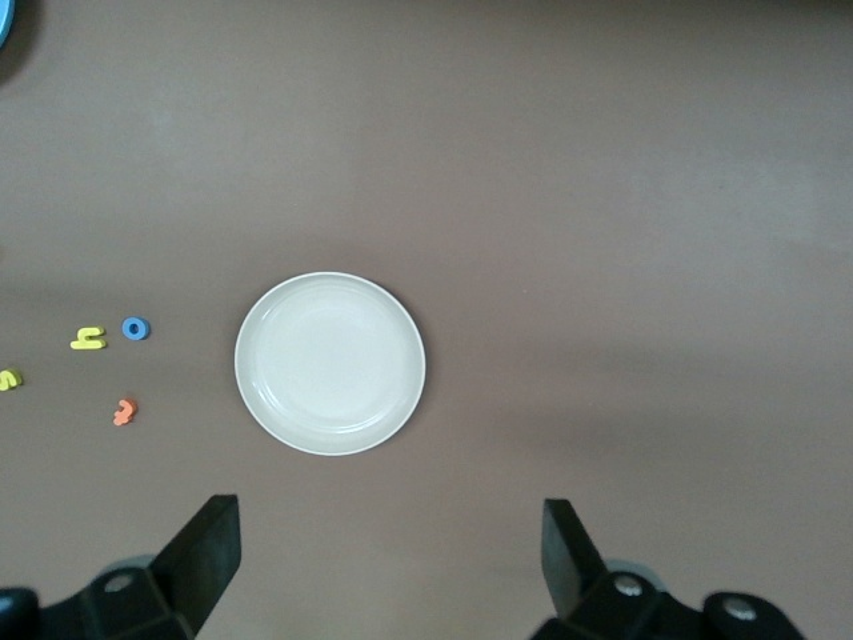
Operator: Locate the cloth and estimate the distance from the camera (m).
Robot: Not in the image.
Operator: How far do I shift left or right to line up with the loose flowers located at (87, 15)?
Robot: Not in frame.
